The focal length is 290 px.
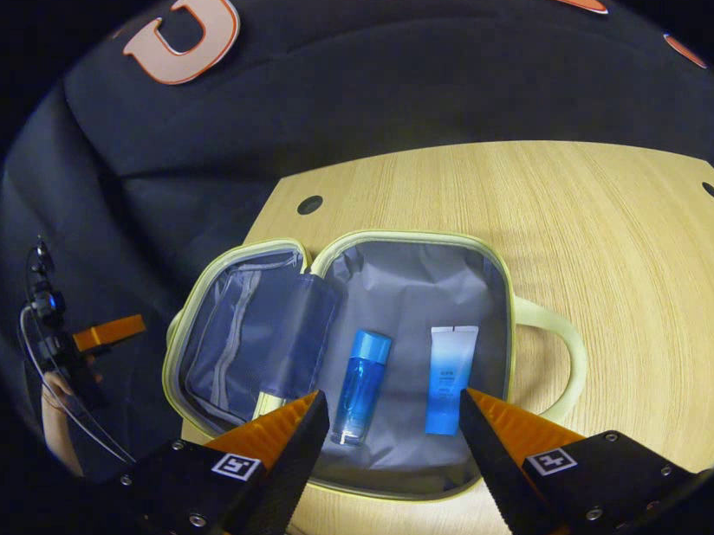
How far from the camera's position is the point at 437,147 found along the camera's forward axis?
1.644 ft

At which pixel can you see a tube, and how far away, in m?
(449, 377), 0.215 m

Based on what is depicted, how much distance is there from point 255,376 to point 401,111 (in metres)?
0.502

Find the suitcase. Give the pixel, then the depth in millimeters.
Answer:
(402, 296), 312 millimeters

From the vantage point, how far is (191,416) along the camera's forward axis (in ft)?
0.773

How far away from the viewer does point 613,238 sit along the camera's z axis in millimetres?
256

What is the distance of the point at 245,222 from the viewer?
71.3cm

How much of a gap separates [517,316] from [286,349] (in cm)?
21.5

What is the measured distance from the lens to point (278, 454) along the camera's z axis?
0.264 feet

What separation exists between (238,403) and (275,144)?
519mm

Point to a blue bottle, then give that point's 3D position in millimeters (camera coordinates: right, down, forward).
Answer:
(360, 384), at (2, 125, 241)

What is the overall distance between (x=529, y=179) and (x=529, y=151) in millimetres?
101

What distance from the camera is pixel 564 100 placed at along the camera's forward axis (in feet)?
0.921

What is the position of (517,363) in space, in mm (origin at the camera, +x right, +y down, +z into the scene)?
(158, 108, 228)

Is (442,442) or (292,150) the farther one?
(292,150)

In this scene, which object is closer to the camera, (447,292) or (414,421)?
(414,421)

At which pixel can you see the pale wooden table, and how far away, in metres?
(608, 245), 0.256 metres

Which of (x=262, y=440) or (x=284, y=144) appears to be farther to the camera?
(x=284, y=144)

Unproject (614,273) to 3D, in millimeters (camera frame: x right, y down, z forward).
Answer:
(318, 3, 235)

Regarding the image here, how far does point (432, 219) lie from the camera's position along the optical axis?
397 mm

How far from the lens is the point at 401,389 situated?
0.824ft

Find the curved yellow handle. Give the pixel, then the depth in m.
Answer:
(578, 363), 0.152 m
